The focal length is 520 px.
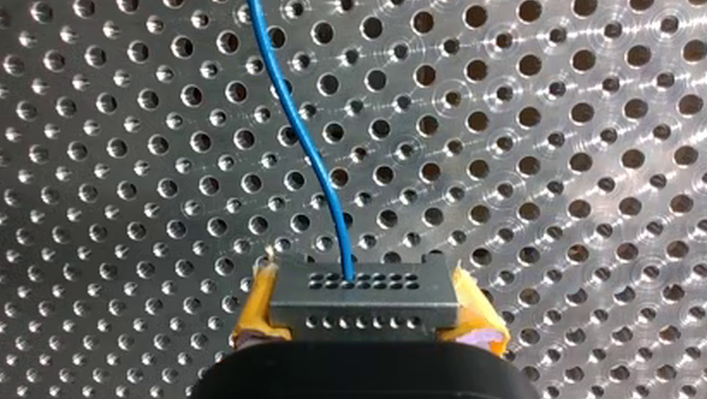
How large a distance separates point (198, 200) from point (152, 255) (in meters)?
0.04

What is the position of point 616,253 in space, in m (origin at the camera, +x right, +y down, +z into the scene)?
(0.113, 0.023, 0.222)

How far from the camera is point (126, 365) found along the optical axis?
0.893ft

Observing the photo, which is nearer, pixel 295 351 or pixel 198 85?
pixel 295 351

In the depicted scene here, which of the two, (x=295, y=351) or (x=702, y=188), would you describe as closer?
(x=295, y=351)

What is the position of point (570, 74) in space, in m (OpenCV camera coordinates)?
(0.085, -0.049, 0.204)

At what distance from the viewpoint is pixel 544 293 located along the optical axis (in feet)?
0.76

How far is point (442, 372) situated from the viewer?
82 millimetres

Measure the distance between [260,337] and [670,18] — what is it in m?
0.19

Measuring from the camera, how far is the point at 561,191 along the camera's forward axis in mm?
218

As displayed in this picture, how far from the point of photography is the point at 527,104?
0.21 m

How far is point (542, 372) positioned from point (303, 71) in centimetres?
17.5

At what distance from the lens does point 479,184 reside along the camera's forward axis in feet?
0.72

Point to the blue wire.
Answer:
[301,135]

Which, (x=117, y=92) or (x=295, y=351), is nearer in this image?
(x=295, y=351)

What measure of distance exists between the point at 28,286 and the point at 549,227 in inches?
10.11

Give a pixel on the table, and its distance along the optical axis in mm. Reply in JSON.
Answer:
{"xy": [547, 121], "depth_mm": 210}

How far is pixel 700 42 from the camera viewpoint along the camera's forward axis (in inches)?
7.68

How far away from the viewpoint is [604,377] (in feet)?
0.78

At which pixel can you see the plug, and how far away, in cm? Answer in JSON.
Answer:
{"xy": [363, 293], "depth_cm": 12.2}
